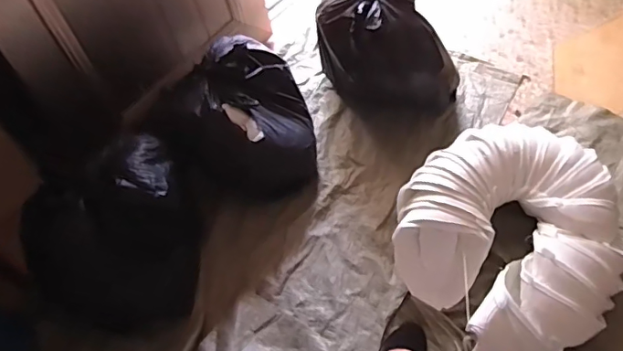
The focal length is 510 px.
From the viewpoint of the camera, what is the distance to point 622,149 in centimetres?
128.3

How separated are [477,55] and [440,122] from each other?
327 mm

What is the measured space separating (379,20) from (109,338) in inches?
37.13

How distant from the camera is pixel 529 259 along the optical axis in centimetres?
99.2

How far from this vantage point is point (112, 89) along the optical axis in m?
1.368

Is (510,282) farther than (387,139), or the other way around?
(387,139)

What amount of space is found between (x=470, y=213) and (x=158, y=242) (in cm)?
68.7

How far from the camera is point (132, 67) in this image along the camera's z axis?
1398mm

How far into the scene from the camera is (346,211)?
1.259m

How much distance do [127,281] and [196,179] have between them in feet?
0.884

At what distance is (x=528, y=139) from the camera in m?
1.112

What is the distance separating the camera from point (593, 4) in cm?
171.3

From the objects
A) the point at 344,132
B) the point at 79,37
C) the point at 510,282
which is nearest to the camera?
the point at 510,282

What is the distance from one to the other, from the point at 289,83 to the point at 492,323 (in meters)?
0.796

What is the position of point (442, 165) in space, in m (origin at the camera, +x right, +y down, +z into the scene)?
(0.292, -0.020, 1.112)

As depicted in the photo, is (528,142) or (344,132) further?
(344,132)

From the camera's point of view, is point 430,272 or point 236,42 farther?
point 236,42

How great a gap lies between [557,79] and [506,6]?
402 millimetres

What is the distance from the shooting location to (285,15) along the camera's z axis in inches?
73.64

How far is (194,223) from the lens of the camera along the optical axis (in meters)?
1.190

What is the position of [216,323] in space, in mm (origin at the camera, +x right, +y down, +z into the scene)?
(-205, 325, 1112)

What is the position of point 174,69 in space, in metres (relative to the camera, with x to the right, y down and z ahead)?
(-0.385, -0.297, 1.494)

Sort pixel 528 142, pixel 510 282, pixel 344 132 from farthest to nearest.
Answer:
pixel 344 132 > pixel 528 142 > pixel 510 282
